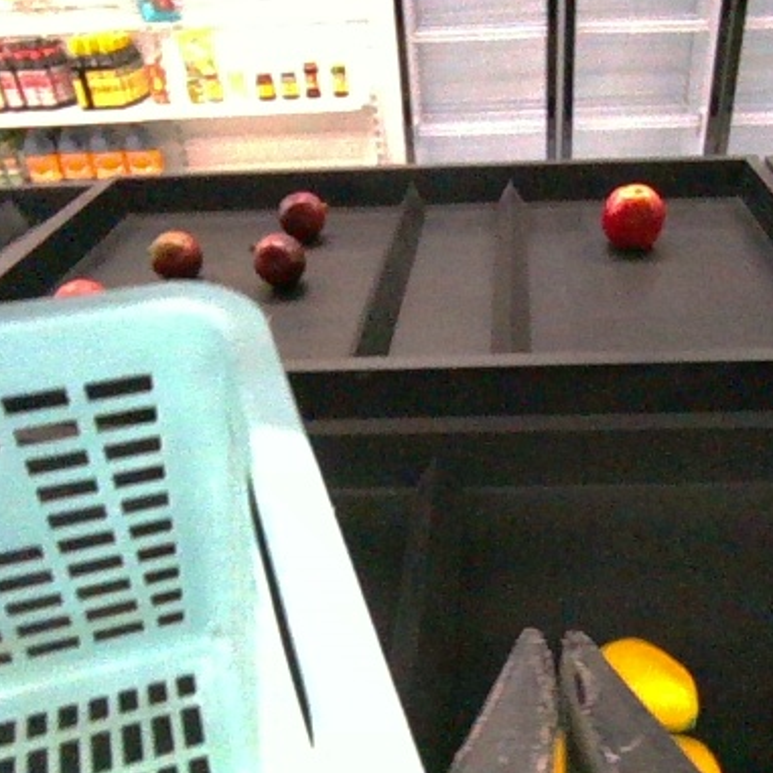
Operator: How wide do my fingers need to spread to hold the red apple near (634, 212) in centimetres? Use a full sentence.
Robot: The physical width of the red apple near (634, 212) comes out to 8.8 cm.
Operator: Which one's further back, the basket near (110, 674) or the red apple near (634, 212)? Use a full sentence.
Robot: For the basket near (110, 674) versus the red apple near (634, 212), the deeper object is the red apple.
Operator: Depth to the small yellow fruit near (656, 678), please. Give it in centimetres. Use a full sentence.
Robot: Looking through the camera, the small yellow fruit near (656, 678) is about 56.8 cm away.
